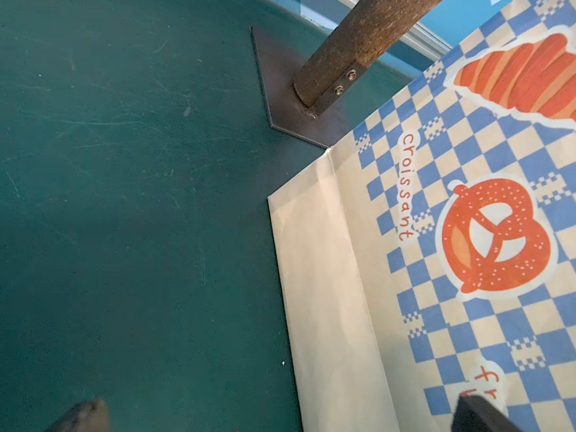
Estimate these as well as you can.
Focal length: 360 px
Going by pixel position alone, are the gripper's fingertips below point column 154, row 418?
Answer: No
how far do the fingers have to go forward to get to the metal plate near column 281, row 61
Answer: 37.5 centimetres
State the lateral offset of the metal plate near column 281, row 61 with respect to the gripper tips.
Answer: Left: 0.1 centimetres
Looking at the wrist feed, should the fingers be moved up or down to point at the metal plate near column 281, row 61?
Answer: Up
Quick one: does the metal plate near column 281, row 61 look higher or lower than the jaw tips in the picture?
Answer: Higher
